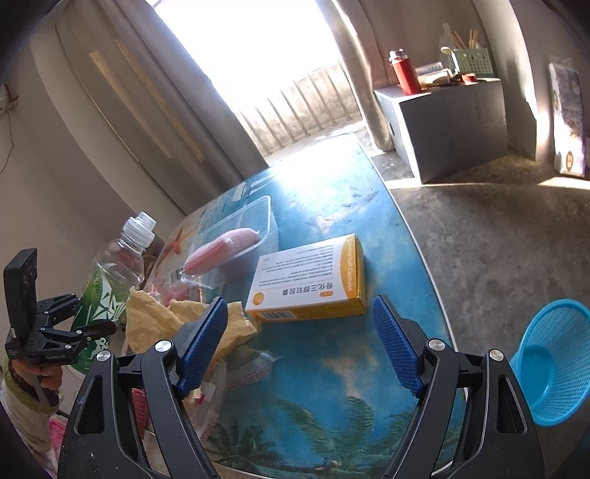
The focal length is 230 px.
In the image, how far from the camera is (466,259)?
1.934 feet

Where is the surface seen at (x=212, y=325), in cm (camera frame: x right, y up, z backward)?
(-4.0, -3.7, -9.3)

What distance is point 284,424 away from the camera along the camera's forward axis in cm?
14.8

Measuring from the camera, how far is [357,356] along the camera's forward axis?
0.17m

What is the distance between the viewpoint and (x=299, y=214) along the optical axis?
33.7 centimetres

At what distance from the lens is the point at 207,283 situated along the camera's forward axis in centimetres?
32.9

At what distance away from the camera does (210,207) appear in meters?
0.58

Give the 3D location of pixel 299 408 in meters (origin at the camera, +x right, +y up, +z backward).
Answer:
(-0.002, -0.140, -0.154)

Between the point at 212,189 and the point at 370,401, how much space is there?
4.288ft

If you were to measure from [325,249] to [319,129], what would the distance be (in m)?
2.15

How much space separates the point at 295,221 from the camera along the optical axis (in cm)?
33.1

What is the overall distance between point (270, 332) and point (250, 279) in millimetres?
91

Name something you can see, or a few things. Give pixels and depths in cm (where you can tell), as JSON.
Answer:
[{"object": "blue mesh basket", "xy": [553, 361]}, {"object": "grey cabinet", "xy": [454, 122], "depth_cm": 65.7}, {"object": "red flask", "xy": [406, 74], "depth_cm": 59.3}, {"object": "table", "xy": [332, 391], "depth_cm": 15.4}, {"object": "yellow-and-white medicine box", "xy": [313, 280], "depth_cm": 19.4}, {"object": "crumpled yellow paper", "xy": [155, 321], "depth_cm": 16.7}]

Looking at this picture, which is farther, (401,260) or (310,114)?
(310,114)

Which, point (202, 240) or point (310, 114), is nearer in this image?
point (202, 240)

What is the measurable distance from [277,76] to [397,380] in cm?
223.2

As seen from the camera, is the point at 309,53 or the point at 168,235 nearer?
the point at 168,235

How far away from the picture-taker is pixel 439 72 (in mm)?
588
